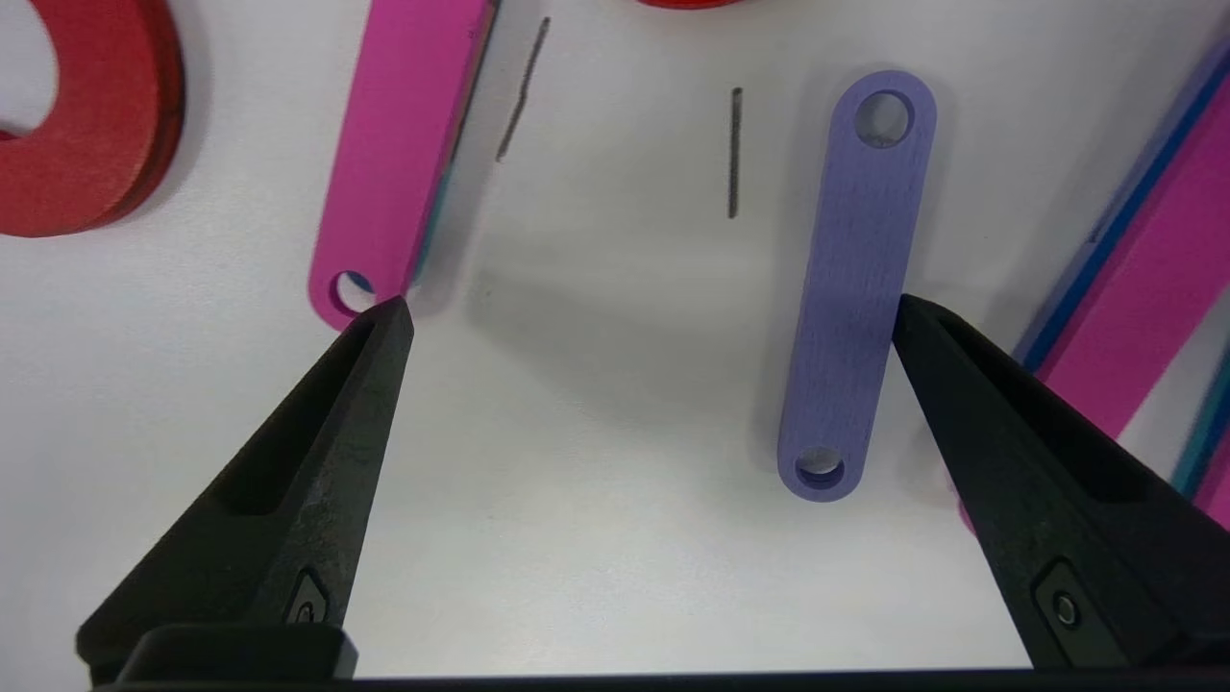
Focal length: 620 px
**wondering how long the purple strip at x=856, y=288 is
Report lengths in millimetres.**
Around 90 mm.

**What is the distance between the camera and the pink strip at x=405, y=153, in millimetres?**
Around 119 mm.

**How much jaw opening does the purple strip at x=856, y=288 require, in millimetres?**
Around 19 mm.

